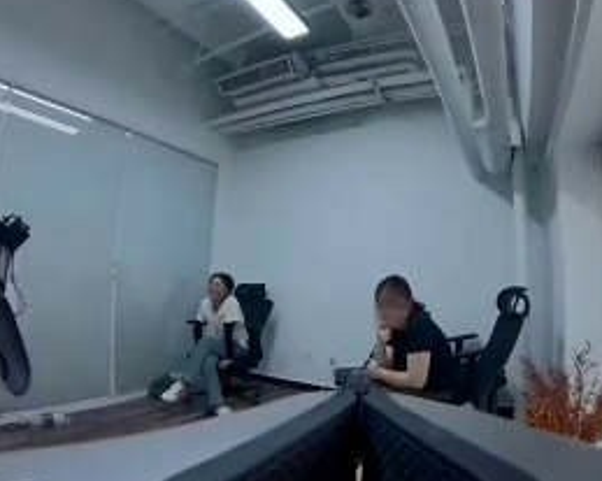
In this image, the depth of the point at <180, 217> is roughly 350.1 cm.
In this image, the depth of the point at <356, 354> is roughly 307.1 cm.
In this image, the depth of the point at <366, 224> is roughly 310.9 cm.
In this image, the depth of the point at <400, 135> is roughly 300.9 cm.
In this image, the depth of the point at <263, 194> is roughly 372.1 cm.
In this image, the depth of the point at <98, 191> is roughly 281.8 cm.
